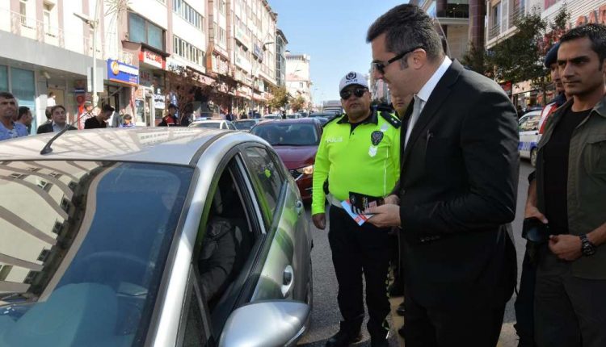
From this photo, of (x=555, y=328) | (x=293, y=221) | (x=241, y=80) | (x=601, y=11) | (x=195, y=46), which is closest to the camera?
(x=555, y=328)

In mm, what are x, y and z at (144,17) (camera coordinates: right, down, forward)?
(-9448, -9303, 28922)

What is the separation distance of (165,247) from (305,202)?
645 cm

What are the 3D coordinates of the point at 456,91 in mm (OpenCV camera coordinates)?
(599, -319, 1892)

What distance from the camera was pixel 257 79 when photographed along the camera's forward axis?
250 ft

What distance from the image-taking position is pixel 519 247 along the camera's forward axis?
5859 millimetres

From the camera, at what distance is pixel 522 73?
25094 mm

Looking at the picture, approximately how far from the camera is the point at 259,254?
7.77 ft

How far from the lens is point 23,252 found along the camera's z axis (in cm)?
187

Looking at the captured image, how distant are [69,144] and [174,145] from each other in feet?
1.81

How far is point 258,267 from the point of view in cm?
224

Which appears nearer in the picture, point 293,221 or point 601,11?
point 293,221

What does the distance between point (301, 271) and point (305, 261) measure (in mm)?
304

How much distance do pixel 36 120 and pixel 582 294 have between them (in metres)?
21.9

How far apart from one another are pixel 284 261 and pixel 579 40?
1.78 metres

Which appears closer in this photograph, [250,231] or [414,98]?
[414,98]

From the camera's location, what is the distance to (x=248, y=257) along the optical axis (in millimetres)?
2406

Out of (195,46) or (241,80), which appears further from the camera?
(241,80)

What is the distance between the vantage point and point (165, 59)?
3238cm

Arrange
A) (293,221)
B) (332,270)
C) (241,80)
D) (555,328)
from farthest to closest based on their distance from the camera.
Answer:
(241,80)
(332,270)
(293,221)
(555,328)

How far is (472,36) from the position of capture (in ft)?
153

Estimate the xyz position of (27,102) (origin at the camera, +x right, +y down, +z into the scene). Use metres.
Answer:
(-11.17, -2.90, 19.73)

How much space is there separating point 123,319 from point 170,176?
0.63m
